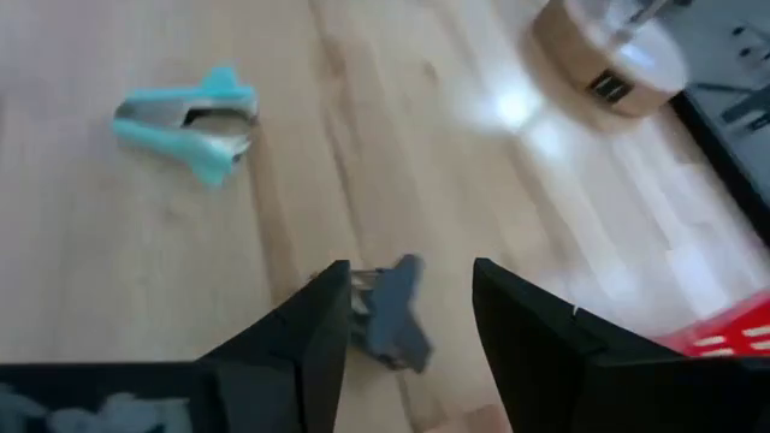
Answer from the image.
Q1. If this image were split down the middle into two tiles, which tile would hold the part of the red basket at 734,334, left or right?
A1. right

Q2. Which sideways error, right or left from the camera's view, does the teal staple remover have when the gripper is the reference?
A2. left

